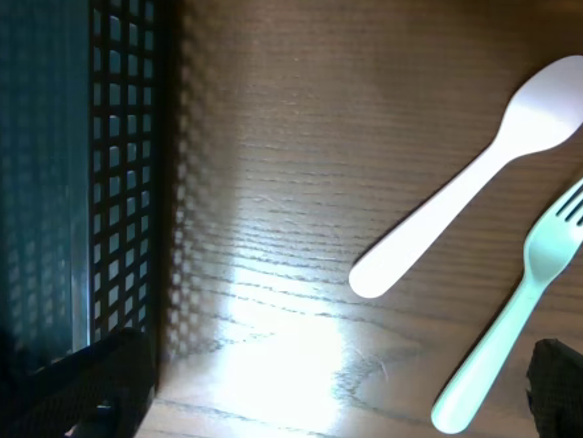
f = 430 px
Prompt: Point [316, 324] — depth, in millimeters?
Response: about 243 millimeters

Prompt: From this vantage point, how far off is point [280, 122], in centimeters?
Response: about 21.9 centimeters

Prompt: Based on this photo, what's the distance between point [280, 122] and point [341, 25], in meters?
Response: about 0.055 meters

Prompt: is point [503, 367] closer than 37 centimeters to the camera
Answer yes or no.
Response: yes

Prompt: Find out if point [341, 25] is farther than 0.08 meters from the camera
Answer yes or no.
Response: yes

